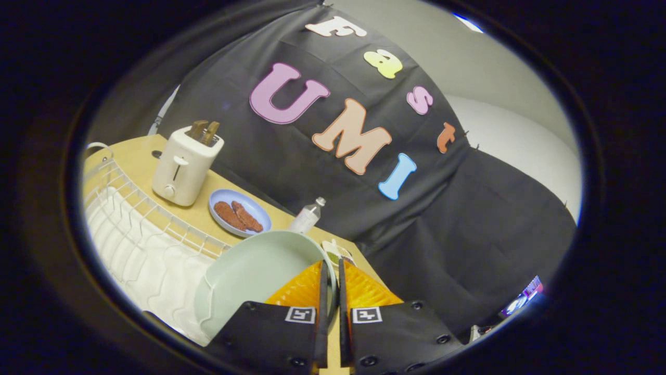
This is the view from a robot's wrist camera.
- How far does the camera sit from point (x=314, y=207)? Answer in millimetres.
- Approximately 504 millimetres.
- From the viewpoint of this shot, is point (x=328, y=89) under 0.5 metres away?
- No.
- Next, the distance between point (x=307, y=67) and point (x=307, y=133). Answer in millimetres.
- Best guess: 403 millimetres.
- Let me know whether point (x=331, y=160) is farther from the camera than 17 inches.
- Yes.
